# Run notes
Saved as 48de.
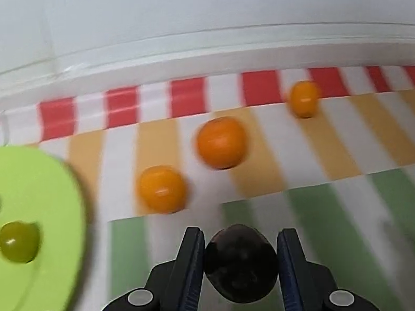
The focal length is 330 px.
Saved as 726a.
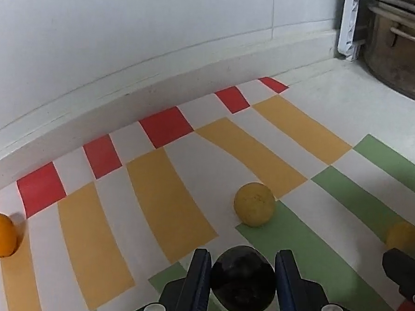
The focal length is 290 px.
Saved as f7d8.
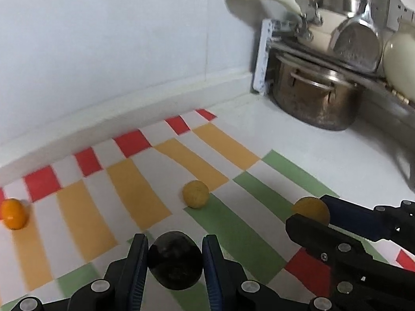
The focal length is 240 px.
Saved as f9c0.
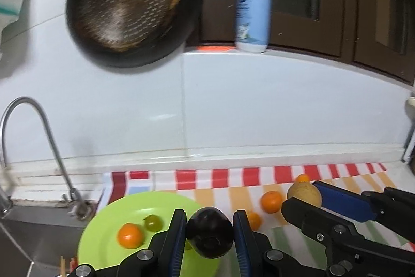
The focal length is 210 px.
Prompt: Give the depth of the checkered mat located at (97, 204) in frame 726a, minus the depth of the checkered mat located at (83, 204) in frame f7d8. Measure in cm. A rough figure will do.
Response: -5 cm

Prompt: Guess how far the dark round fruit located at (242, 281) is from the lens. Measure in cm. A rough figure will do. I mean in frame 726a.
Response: Approximately 11 cm

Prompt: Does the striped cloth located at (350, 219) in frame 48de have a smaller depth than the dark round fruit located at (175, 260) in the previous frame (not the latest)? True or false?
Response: False

